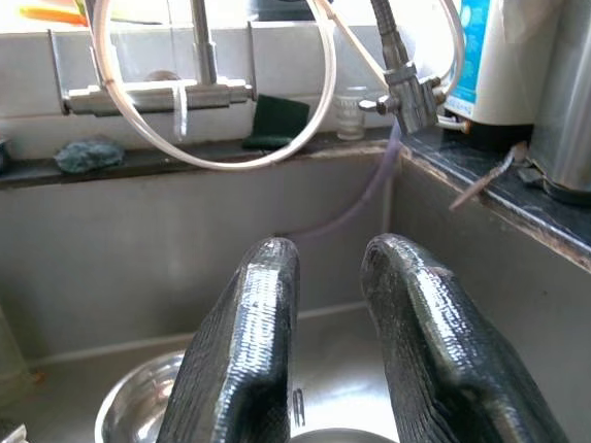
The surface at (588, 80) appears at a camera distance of 28.2 cm.
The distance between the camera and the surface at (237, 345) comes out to 6.0 cm.
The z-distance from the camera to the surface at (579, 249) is 25.7 cm.
